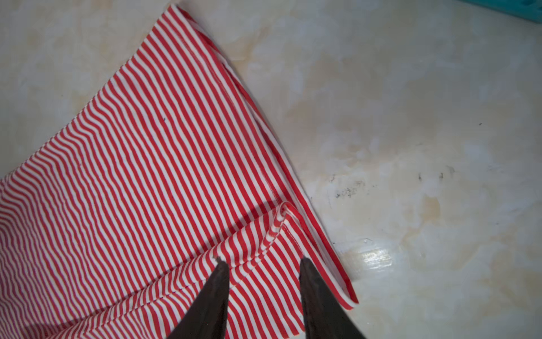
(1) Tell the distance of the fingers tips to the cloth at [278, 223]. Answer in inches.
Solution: approximately 2.9 inches
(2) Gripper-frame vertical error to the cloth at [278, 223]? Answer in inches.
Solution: 1.3 inches down
